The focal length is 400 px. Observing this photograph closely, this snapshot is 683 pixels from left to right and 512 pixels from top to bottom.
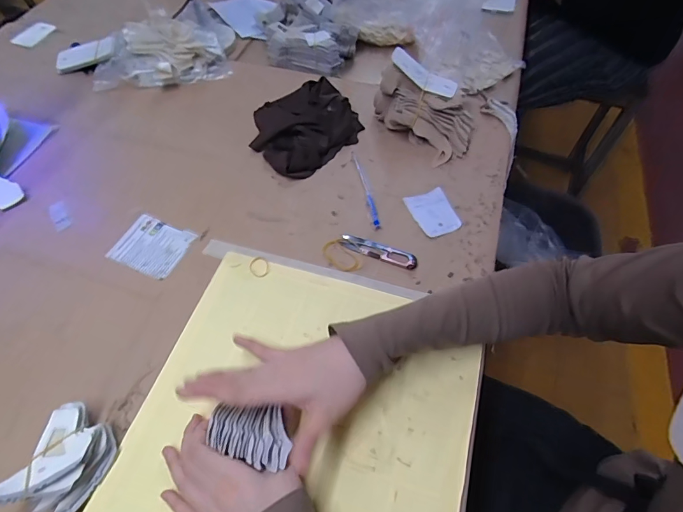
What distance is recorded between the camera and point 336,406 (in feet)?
1.112

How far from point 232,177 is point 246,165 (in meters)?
0.028

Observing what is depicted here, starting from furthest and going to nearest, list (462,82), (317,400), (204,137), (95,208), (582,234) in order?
(582,234), (462,82), (204,137), (95,208), (317,400)

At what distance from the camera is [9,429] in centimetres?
39.2

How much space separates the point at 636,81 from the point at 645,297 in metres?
0.964

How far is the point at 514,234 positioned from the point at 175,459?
0.956 m

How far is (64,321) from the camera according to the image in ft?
1.472

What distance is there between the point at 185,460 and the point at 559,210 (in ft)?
3.481

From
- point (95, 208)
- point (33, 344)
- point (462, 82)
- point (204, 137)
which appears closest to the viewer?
point (33, 344)

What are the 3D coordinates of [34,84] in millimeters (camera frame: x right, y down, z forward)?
(-516, -288, 676)

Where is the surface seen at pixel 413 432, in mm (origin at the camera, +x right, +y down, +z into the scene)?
(69, 169, 386)

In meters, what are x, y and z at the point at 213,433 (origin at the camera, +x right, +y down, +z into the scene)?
(-0.108, 0.149, 0.338)

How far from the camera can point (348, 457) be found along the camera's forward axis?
374 millimetres

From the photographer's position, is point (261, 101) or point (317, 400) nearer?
point (317, 400)

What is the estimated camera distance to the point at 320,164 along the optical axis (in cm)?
57.3

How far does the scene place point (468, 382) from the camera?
0.407 meters

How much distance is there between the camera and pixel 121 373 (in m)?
0.419

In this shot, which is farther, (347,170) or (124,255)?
(347,170)

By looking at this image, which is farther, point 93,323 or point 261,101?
point 261,101

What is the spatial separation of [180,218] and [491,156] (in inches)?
17.08

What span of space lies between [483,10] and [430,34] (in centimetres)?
25.0

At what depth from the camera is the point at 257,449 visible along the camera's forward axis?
1.080 feet

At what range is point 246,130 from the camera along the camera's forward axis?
58.8 centimetres
